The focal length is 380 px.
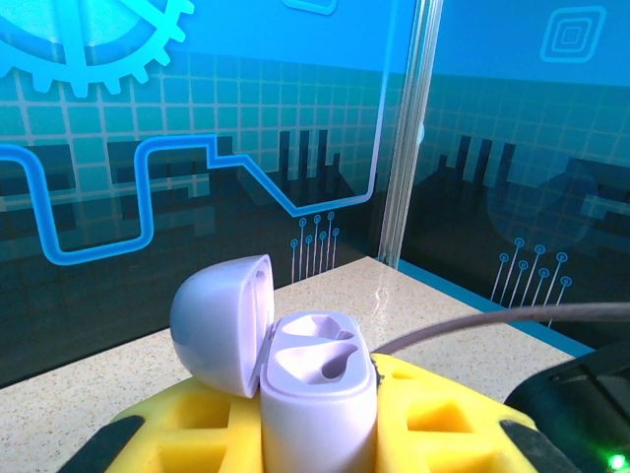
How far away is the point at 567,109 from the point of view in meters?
0.605

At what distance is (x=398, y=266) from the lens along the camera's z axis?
919 mm

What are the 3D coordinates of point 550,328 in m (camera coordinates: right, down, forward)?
(0.430, 0.169, 0.691)

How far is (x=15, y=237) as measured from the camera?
1.426 ft

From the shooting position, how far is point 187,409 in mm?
66

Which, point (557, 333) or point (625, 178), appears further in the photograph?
point (557, 333)

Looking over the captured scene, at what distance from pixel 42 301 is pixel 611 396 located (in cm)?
56.0

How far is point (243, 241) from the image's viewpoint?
25.69 inches

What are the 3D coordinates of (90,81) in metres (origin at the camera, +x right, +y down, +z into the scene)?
(-0.258, -0.177, 0.435)

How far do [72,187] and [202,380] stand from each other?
48.6 centimetres

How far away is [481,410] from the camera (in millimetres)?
61

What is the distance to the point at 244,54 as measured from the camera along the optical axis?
1.787 feet

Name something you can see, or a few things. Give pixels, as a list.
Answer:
- small lilac plastic charging case [317,384]

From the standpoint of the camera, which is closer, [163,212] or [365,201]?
[163,212]

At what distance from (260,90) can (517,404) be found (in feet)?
1.784

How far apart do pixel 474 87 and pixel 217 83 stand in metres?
0.472

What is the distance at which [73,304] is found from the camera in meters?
0.500

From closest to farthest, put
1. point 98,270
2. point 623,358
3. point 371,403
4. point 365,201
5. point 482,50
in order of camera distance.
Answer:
point 371,403, point 623,358, point 98,270, point 482,50, point 365,201
